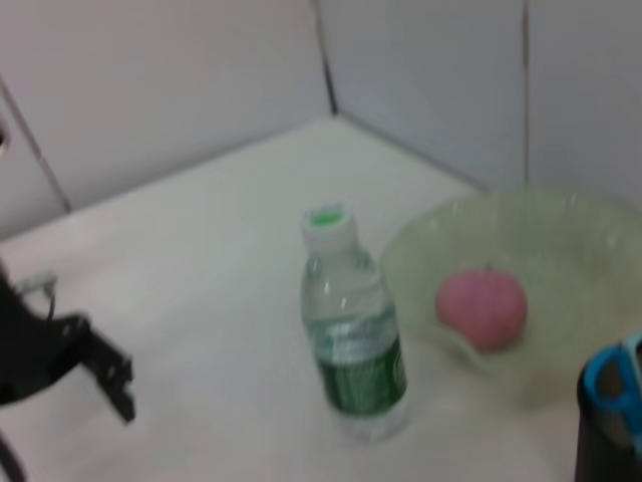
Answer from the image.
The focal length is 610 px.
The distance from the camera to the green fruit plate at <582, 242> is 51.5 centimeters.
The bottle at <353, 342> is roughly 5.6 centimeters across.
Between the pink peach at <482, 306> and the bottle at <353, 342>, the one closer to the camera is the bottle.
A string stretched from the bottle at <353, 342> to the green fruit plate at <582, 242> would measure 25.2 centimeters.
